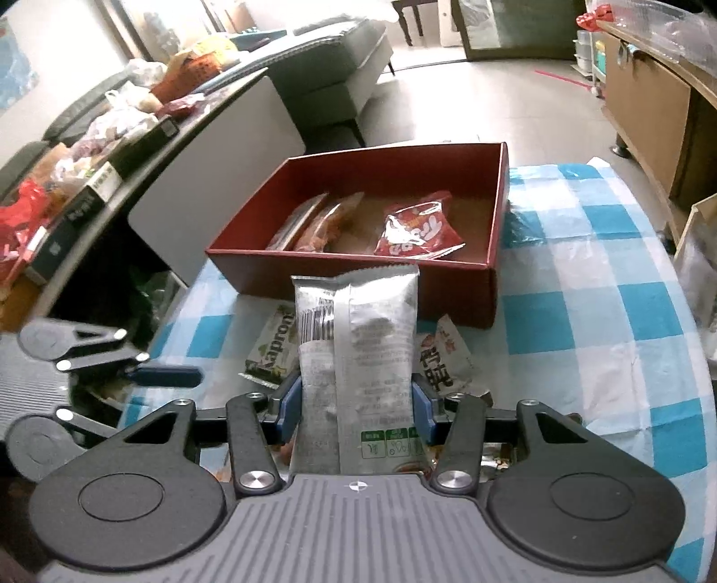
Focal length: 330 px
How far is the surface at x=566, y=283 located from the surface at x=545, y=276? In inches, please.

about 0.8 inches

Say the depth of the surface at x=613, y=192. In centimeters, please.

about 29.0 centimeters

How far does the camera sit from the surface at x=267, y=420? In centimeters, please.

about 9.3 centimeters

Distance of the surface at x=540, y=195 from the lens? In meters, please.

about 0.325 meters

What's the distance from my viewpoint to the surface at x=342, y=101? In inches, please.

about 35.4 inches

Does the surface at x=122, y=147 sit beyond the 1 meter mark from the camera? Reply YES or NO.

NO

